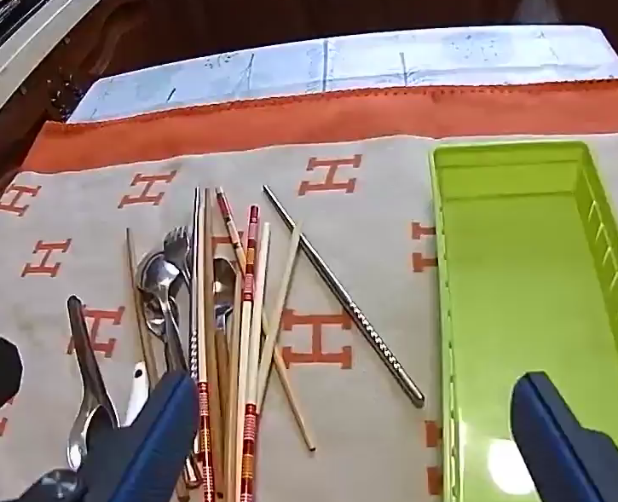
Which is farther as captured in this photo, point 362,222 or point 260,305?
point 362,222

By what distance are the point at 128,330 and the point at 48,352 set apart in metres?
0.072

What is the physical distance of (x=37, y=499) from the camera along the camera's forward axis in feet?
0.238

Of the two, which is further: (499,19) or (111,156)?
(499,19)

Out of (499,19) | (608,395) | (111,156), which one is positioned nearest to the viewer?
(608,395)

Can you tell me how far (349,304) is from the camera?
0.323 meters

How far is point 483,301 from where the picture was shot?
306 millimetres

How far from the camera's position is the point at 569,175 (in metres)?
0.334

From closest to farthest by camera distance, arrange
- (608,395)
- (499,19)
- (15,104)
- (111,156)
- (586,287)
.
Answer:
1. (608,395)
2. (586,287)
3. (111,156)
4. (15,104)
5. (499,19)

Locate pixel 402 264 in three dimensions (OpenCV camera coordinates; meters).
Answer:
(0.061, 0.009, 0.339)

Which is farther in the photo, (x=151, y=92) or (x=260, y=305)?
(x=151, y=92)

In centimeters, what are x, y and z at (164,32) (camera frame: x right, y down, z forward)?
(-29.5, -43.2, 95.2)

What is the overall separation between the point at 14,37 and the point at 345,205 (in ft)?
1.854

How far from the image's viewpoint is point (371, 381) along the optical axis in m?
0.291

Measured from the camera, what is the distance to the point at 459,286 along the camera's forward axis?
0.316 metres

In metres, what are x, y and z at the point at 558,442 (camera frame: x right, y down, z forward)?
(0.047, 0.037, 0.087)

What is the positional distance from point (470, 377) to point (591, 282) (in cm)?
10.2

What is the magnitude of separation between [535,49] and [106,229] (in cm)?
46.1

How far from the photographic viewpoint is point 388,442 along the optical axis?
26.6cm

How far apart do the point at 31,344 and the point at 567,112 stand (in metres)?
0.483

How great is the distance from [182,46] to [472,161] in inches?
34.03

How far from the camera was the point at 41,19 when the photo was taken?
2.042 feet

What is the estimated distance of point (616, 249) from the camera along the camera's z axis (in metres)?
0.268
